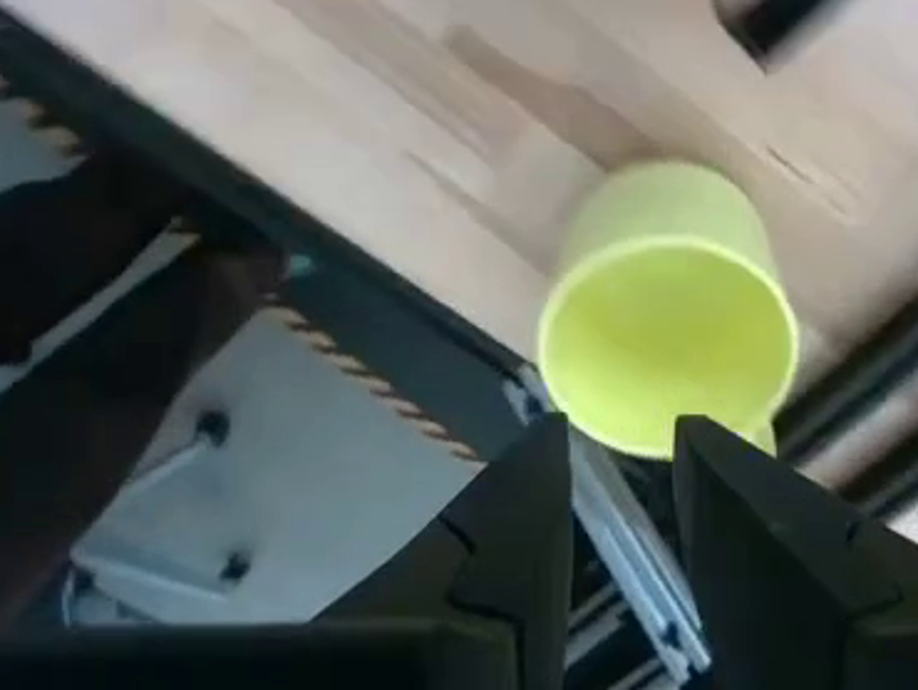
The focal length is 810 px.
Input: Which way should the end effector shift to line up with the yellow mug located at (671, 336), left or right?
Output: The yellow mug located at (671, 336)? right.
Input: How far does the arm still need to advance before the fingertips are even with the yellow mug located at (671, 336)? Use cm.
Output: The yellow mug located at (671, 336) is 22.2 centimeters ahead.
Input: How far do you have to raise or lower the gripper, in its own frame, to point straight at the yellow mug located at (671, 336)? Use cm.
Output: The up/down move of the end effector in its own frame that lines it up with the yellow mug located at (671, 336) is 7.5 centimeters down.
